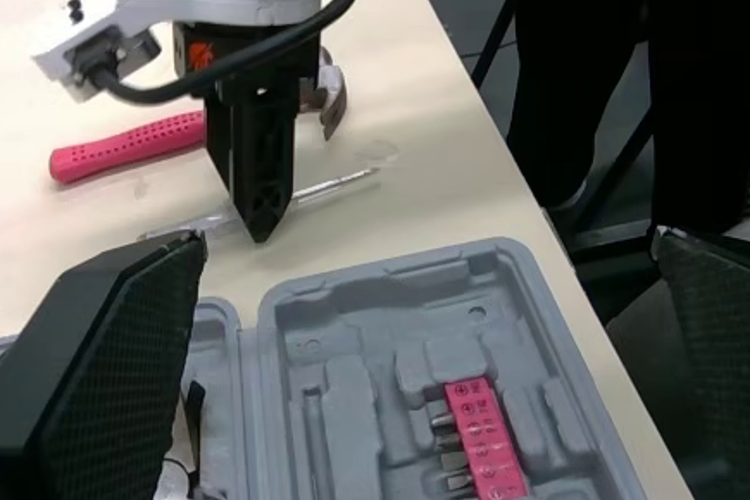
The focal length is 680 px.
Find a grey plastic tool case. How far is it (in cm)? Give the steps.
Pixel: (325, 397)
Edge pixels: (228, 494), (607, 416)
Apparent size = sqrt((607 - 228)**2 + (494 - 416)**2) = 387 px
Real size ~ 13.3 cm
Distance from the camera = focal length * real size / apparent size = 680 * 13.3 / 387 = 23.4 cm
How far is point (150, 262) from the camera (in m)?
0.084
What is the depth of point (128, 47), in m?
0.276
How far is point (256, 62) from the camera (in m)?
0.265
